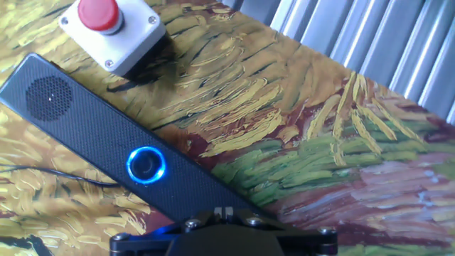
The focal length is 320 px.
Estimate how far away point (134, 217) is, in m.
0.37
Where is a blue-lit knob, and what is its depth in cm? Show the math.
Location: (146, 163)
Edge pixels: (126, 165), (165, 165)
Apparent size = 165 - 126 = 39 px
Actual size ~ 3.6 cm
Distance from the camera = focal length * actual size / apparent size = 320 * 3.6 / 39 = 29.5 cm
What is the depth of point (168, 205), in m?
0.31
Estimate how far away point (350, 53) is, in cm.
37.2
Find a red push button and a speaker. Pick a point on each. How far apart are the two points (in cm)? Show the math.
Red push button: at (98, 11), depth ~ 27.0 cm
Speaker: at (122, 148), depth ~ 31.4 cm
Gap in the image plane ~ 11.8 cm
Depth gap = 31.4 - 27.0 = 4.4 cm
Straight-line distance = sqrt(gap in the image plane**2 + depth gap**2) = sqrt(11.8**2 + 4.4**2) = 12.6 cm
